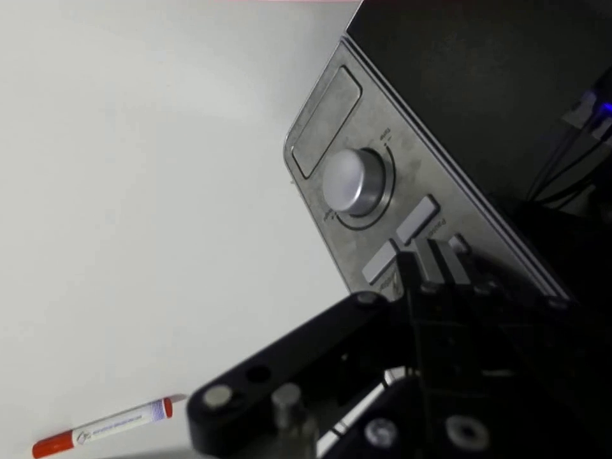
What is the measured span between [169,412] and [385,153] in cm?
44.9

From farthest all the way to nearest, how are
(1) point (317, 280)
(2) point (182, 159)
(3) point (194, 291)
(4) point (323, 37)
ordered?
(1) point (317, 280)
(3) point (194, 291)
(2) point (182, 159)
(4) point (323, 37)

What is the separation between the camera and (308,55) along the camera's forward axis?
0.249 m

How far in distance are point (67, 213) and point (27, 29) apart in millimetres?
112

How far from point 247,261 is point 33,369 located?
7.83 inches

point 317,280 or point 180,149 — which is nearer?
point 180,149

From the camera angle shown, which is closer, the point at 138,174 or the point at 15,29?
the point at 15,29

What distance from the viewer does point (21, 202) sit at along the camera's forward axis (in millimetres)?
257

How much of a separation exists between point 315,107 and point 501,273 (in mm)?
142

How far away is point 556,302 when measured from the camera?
117 millimetres

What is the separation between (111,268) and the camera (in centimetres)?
32.0

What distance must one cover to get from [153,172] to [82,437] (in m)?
0.371

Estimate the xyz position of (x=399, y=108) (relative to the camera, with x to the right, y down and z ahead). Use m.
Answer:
(0.042, -0.054, 0.193)

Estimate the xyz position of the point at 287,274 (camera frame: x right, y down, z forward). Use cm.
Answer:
(-1.7, 4.2, 40.9)

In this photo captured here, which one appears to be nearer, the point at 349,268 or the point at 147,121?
the point at 349,268

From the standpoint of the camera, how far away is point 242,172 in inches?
11.65

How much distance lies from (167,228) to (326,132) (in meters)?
0.141

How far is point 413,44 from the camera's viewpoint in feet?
0.627

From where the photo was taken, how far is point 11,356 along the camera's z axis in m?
0.355

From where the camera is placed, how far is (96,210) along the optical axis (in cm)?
27.8

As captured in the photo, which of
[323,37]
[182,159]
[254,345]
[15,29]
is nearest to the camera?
[15,29]

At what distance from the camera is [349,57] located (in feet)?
0.739

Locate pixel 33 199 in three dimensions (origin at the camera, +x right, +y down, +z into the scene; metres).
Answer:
(-0.154, -0.017, 0.258)
